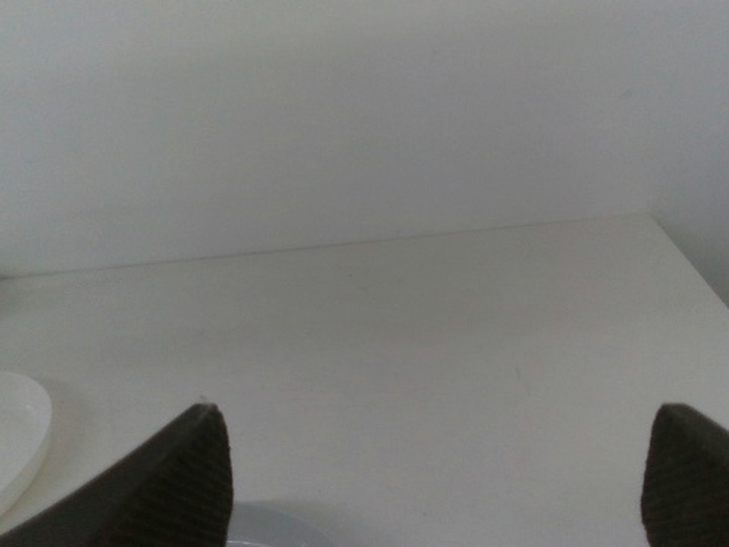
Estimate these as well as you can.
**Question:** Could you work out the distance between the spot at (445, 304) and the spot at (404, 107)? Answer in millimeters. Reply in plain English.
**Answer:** Approximately 180 millimetres.

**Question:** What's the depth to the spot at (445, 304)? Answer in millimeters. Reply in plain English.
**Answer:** Somewhere near 530 millimetres.

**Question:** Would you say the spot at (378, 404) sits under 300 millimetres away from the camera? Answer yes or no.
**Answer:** No

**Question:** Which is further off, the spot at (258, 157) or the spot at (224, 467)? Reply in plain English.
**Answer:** Probably the spot at (258, 157).

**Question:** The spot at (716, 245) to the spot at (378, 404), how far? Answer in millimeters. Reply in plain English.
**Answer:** About 405 millimetres.

